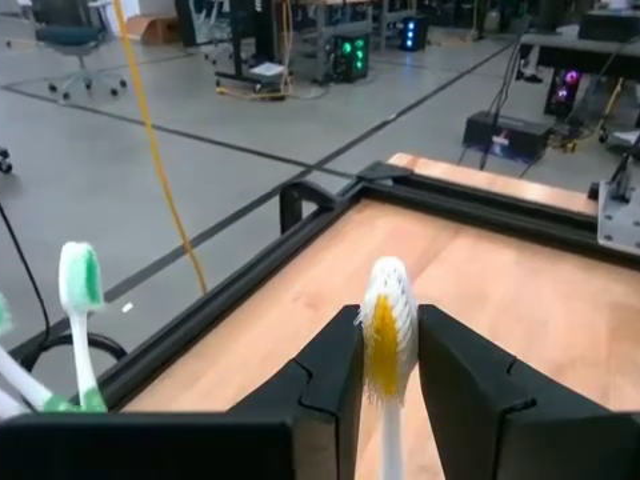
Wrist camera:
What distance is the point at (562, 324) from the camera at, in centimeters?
36.3 cm.
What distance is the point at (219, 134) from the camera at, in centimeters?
322.4 cm.
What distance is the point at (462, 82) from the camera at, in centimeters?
466.8 cm.
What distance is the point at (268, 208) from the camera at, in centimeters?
227.5 cm.
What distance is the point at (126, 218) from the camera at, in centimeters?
220.7 cm.
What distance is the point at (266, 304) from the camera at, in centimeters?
39.0 cm.
